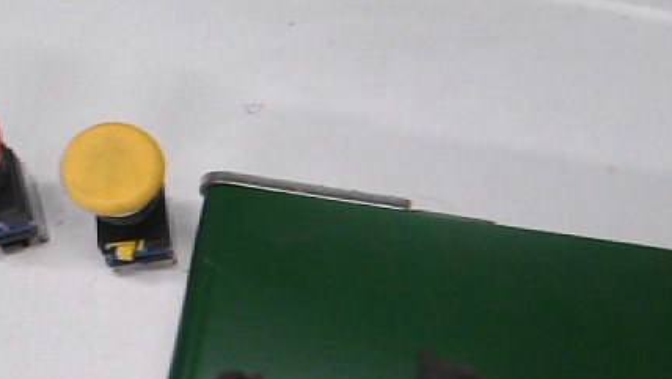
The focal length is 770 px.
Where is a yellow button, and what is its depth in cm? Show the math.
Position in the image: (113, 164)
Endpoints: (62, 169), (164, 169)
Size in the image = 164 - 62 = 102 px
Real size: about 3.7 cm
Depth = focal length * real size / size in the image = 770 * 3.7 / 102 = 27.9 cm
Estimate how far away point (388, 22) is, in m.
0.410
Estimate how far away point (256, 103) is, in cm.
38.6
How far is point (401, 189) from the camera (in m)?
0.373
